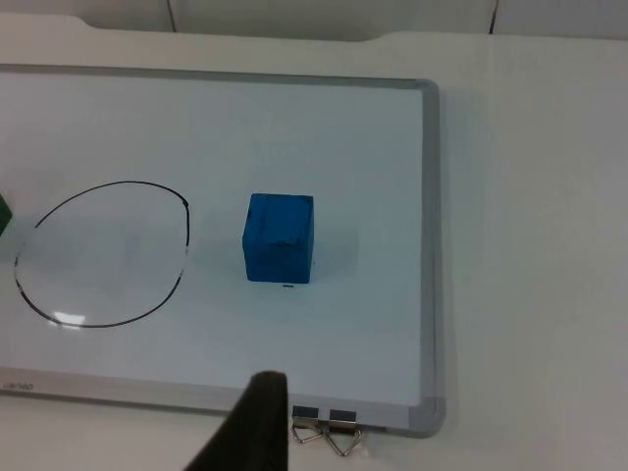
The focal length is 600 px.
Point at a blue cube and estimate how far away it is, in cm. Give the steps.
Location: (279, 237)
Endpoints: (276, 282), (280, 194)
Size in pixels = sqrt((280 - 276)**2 + (282 - 194)**2) = 88 px
Physical size ~ 7.0 cm
Distance from the camera = focal length * physical size / size in pixels = 600 * 7.0 / 88 = 47.7 cm
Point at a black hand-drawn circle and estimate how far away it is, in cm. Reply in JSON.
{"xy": [101, 252], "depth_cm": 50.6}
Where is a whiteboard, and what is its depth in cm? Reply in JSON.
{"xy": [392, 196], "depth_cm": 53.8}
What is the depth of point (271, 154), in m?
0.580
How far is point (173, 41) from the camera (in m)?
0.725
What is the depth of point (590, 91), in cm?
63.3
